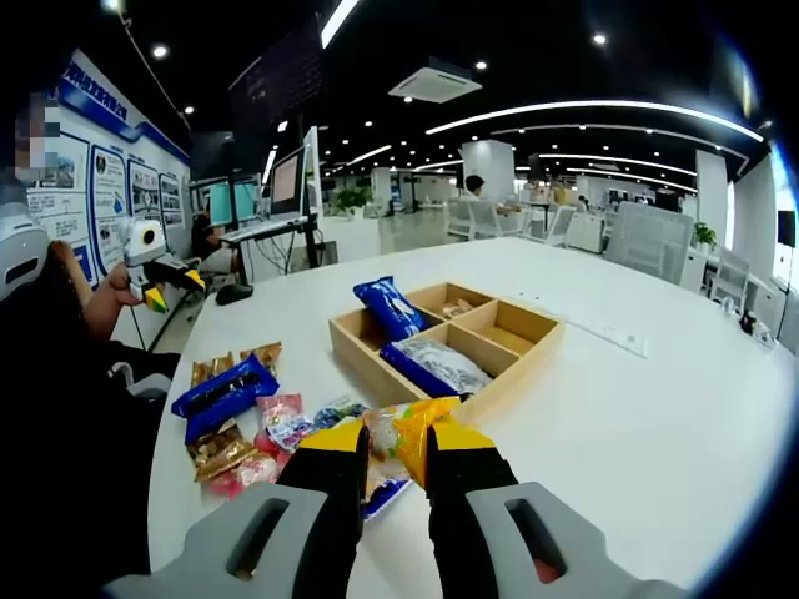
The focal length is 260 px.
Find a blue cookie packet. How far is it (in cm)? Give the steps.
Position in the image: (401, 318)
Edges: (376, 318), (403, 297)
Size in pixels = √((403 - 376)² + (318 - 297)²) = 34 px
Real size ≈ 3.9 cm
Distance = focal length · real size / size in pixels = 260 · 3.9 / 34 = 29.8 cm
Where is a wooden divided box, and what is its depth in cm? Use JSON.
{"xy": [506, 337], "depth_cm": 31.8}
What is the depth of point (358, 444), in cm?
8.5
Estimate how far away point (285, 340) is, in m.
0.36
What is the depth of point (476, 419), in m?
0.19
